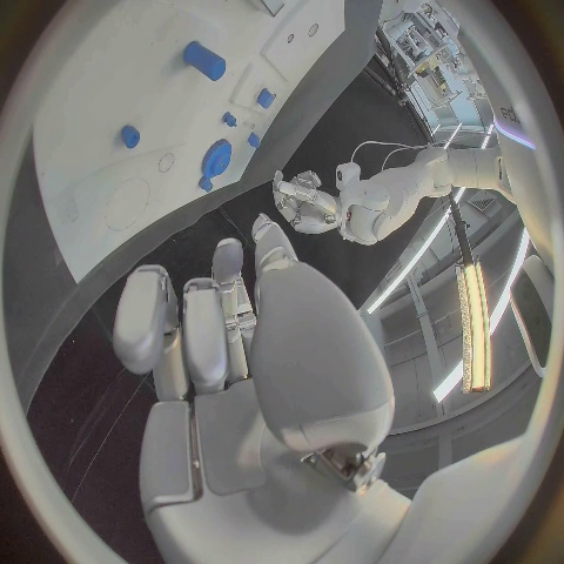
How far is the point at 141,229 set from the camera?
6.90 inches

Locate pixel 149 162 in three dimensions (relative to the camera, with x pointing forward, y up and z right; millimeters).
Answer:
(121, 104, -139)

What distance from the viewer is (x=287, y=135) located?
0.419 meters

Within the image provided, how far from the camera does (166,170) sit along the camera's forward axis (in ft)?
0.501

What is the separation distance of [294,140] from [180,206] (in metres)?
0.483

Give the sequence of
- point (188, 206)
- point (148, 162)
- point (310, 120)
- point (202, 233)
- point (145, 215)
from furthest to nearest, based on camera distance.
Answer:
point (202, 233) > point (310, 120) > point (188, 206) > point (145, 215) > point (148, 162)

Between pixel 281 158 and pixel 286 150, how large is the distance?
0.097 ft

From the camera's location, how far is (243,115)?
20.0 cm

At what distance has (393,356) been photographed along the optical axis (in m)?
2.185

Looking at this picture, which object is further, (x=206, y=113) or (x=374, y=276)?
(x=374, y=276)

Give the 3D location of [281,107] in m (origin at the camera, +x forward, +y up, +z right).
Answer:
(0.262, 0.301, 0.010)

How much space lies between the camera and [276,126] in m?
0.320

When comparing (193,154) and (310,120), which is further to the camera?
(310,120)

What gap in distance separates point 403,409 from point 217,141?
3.210 m

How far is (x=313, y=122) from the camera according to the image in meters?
0.501

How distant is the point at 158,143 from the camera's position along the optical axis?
0.109m

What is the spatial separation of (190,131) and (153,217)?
0.381ft

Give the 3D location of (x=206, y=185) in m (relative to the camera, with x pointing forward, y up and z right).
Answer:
(0.241, 0.136, -0.123)

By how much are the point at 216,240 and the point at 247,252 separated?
0.170 metres

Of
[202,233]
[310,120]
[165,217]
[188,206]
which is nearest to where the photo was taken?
[165,217]

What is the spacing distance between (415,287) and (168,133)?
3.064m

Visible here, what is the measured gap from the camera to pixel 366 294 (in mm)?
1213

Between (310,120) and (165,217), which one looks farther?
(310,120)
